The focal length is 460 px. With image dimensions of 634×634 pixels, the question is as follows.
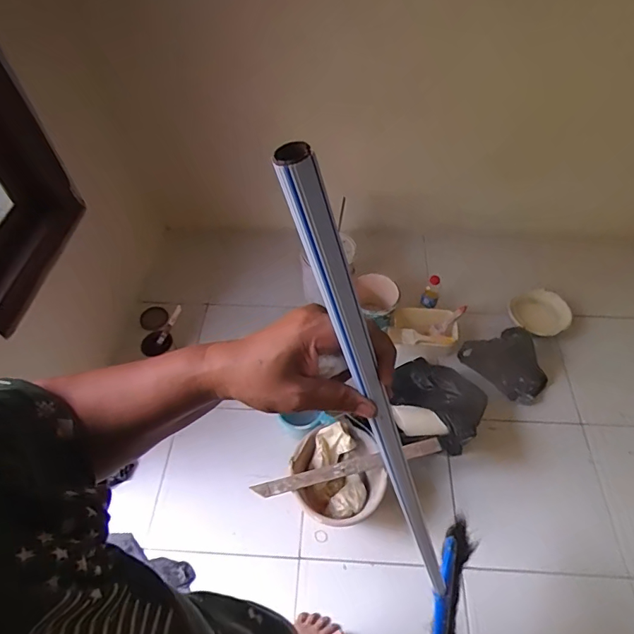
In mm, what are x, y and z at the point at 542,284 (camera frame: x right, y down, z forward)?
(762, -109, 1546)

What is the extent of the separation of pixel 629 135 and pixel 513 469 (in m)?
0.930

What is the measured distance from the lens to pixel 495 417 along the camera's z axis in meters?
1.293

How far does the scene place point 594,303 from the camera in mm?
1549

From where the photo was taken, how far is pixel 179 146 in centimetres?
108.5

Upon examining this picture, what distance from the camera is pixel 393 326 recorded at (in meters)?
1.423

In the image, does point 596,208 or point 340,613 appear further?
point 596,208

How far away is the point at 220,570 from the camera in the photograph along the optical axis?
111.5 cm

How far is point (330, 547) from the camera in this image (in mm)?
1126

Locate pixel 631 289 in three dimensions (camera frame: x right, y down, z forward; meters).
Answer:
(1.032, -0.091, 1.501)

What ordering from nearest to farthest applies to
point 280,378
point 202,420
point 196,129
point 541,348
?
point 280,378 → point 196,129 → point 202,420 → point 541,348

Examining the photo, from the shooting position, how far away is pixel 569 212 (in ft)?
4.580

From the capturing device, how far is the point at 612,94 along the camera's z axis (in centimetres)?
110.5

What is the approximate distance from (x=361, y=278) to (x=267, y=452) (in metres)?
0.584

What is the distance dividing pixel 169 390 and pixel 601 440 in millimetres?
1307

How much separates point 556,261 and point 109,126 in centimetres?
137.3

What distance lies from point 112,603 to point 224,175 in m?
1.142

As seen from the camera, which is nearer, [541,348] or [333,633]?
[333,633]

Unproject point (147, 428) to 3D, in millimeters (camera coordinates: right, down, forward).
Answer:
(-131, 86, 352)

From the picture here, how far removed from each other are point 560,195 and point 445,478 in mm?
880

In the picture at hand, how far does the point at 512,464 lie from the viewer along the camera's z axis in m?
1.201

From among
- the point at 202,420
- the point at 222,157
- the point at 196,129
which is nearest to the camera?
the point at 196,129

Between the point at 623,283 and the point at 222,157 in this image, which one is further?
the point at 623,283
